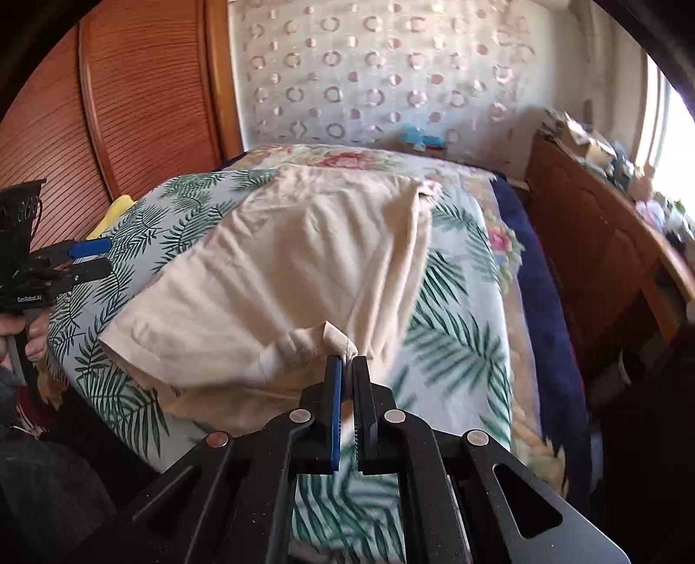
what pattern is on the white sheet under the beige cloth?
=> green palm or fern leaves
From this vantage point, how far off is point x=280, y=385, in inches? Just the number.
=> 5.8
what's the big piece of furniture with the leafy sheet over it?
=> a bed
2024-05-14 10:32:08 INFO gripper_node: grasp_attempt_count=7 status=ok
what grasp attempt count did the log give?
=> 7
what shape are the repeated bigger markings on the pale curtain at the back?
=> rings, roughly circular
